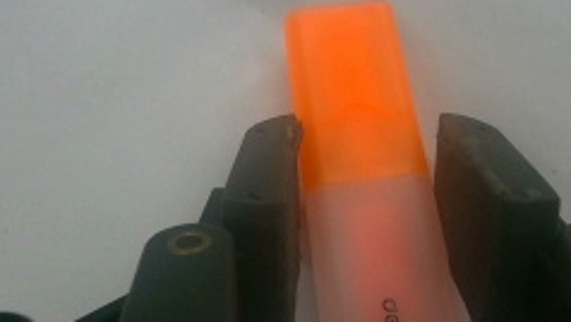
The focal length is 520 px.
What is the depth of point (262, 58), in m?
0.12
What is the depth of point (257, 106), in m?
0.12
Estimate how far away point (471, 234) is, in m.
0.08
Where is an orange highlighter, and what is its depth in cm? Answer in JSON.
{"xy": [363, 164], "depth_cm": 9.7}
